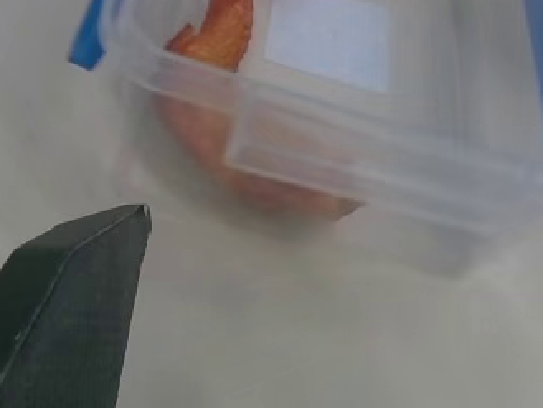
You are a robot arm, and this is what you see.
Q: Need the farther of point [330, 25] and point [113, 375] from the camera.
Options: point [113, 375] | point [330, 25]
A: point [330, 25]
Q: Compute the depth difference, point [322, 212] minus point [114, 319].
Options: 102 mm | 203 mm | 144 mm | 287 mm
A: 102 mm
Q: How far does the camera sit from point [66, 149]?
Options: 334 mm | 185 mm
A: 185 mm
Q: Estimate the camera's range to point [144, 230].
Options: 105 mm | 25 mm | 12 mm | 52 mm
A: 105 mm
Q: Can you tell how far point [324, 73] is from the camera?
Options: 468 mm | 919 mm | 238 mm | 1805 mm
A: 238 mm
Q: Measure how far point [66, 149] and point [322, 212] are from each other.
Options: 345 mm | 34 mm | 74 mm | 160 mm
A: 74 mm
